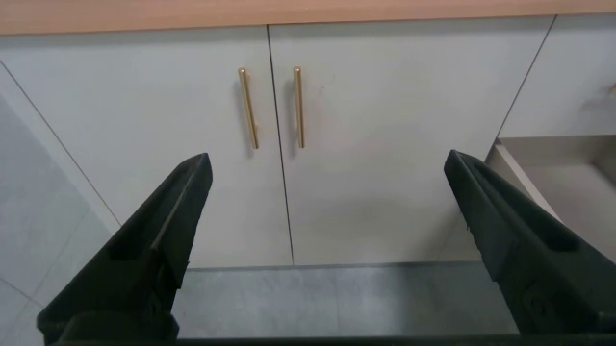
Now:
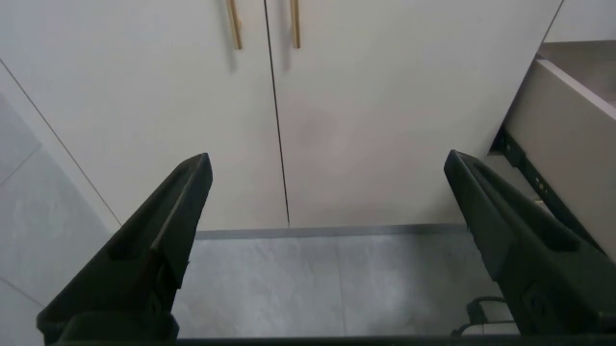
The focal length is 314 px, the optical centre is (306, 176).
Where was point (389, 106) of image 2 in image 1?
[377, 180]
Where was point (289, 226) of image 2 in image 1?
[293, 263]
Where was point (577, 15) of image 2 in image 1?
[523, 120]
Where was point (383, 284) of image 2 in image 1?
[374, 313]
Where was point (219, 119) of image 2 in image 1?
[238, 190]
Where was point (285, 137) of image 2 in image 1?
[291, 202]
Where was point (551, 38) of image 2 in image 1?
[505, 135]
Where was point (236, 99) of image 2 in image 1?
[252, 177]
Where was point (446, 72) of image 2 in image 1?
[422, 157]
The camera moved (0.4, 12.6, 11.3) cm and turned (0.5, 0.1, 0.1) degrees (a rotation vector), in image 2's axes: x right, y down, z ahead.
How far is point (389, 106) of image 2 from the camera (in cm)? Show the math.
Same point in image 1: (377, 180)
Lens distortion: small
Without the rotation = (377, 180) rotated by (-0.5, -0.1, -0.1) degrees = (376, 183)
Shift in y = 183 - 106 = 77 px
Pixels from centre = 183 - 176 = 7 px
Depth = (focal length * move down - pixels from centre * move ahead) / shift = (314 * 12.6 - 7 * 11.3) / 77 = (3956.4 - 79.1) / 77 = 3877.3 / 77 = 50.4 cm
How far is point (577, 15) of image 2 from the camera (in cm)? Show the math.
Same point in image 1: (523, 120)
Lens distortion: small
Without the rotation = (523, 120) rotated by (-0.5, -0.1, -0.1) degrees = (522, 123)
Shift in y = 123 - 15 = 108 px
Pixels from centre = 123 - 176 = -53 px
Depth = (focal length * move down - pixels from centre * move ahead) / shift = (314 * 12.6 - (-53) * 11.3) / 108 = (3956.4 - (-598.9)) / 108 = 4555.3 / 108 = 42.2 cm
